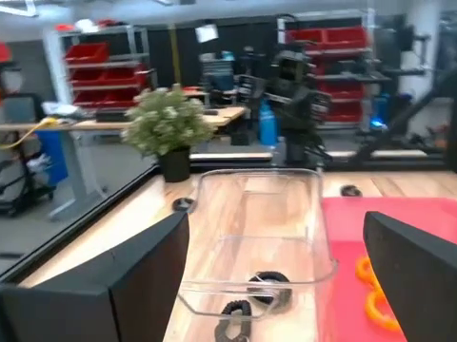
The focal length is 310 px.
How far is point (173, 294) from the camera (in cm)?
9.0
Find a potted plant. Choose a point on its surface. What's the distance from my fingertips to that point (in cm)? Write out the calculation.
Where the fingertips would meet: pixel (279, 228), depth: about 11.0 cm
Potted plant: pixel (168, 128), depth: about 67.1 cm
Ahead = object depth - fingertip depth = 67.1 - 11.0 = 56.1 cm
Right of the fingertips: about -18.9 cm
Down from the fingertips: about -11.8 cm
Distance = sqrt(ahead^2 + right^2 + down^2) = sqrt(56.1^2 + (-18.9)^2 + (-11.8)^2) = 60.4 cm
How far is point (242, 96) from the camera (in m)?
0.604
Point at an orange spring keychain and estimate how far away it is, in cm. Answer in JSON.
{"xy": [385, 321], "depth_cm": 30.5}
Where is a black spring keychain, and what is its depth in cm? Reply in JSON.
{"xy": [236, 305], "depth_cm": 34.2}
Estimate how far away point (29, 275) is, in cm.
42.1
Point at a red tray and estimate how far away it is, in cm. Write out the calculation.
Pixel: (84, 53)
Edge pixels: (65, 54), (107, 52)
Span in pixels = sqrt((107 - 65)^2 + (54 - 52)^2) = 42 px
Physical span: about 56.7 cm
Depth = focal length * physical span / span in pixels = 310 * 56.7 / 42 = 418.5 cm
